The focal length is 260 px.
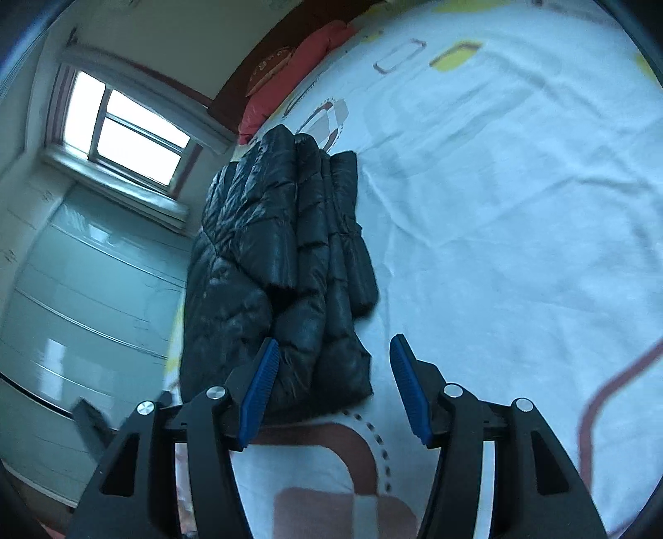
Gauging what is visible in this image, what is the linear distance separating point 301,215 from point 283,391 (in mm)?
123

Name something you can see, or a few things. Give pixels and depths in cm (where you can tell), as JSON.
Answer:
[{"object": "window", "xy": [124, 132]}, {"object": "folded jacket", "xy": [281, 270], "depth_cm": 15.1}]

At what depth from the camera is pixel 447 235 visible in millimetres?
147

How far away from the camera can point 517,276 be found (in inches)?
4.17

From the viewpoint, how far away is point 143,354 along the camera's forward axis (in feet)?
5.346

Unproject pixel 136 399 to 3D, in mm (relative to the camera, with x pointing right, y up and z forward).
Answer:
(-1573, -949, 1391)

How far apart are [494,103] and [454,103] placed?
1.70 inches

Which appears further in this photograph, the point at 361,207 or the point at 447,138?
the point at 361,207

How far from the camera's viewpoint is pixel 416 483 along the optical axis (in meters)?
0.100

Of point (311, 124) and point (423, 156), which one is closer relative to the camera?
point (423, 156)

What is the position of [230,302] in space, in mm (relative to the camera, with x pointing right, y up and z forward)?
(-63, -14, 145)

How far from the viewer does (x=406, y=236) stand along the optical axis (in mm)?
176

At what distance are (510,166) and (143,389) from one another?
2348 mm

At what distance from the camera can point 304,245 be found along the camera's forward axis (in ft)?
0.556

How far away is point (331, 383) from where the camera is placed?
0.144 m

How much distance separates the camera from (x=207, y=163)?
6.181 feet

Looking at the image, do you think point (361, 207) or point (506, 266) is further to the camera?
point (361, 207)

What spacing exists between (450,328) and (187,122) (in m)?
2.129
